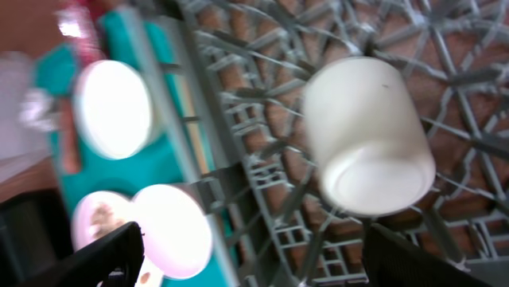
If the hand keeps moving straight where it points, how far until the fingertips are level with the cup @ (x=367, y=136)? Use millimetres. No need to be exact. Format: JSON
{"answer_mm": 39}
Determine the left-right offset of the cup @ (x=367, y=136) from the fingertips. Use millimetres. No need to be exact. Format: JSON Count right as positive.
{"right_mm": 53}
